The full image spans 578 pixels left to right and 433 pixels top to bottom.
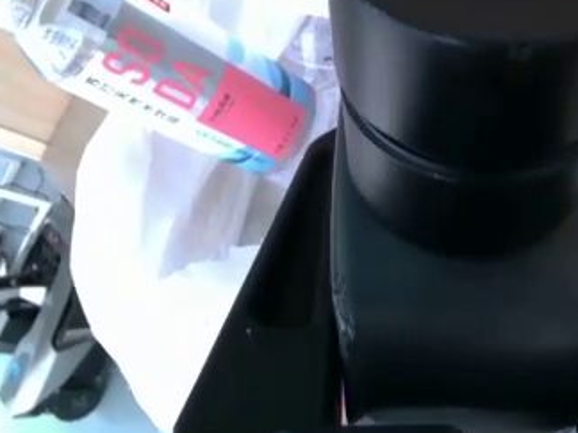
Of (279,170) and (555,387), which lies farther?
(279,170)

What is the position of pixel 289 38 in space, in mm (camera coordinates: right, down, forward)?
(1, -118, 381)

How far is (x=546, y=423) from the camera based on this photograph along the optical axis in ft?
0.25

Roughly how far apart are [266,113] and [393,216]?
0.21 meters

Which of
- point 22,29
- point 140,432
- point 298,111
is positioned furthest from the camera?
point 140,432

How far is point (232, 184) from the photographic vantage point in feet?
1.28

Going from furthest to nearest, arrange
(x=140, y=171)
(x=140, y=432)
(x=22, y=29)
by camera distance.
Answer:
1. (x=140, y=432)
2. (x=140, y=171)
3. (x=22, y=29)

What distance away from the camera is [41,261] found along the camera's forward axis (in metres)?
2.00

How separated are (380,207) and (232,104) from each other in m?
0.21

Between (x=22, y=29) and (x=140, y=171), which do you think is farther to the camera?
(x=140, y=171)

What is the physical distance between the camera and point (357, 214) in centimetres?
7.9

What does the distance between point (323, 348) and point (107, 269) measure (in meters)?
0.29

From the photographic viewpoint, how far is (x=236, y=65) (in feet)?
0.88

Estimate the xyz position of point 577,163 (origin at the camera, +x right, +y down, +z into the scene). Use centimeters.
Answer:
(3.3, -0.6, 6.2)

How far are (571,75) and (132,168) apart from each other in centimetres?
38.9

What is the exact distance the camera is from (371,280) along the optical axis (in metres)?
0.07

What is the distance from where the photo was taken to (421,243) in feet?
0.24

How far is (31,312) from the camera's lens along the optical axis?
1989 millimetres

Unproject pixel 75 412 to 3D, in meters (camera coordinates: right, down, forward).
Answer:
(-0.630, 0.589, 1.925)

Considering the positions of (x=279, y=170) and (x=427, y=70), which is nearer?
(x=427, y=70)

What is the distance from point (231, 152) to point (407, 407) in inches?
8.96

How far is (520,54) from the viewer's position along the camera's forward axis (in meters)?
0.05

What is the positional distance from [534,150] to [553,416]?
39 mm
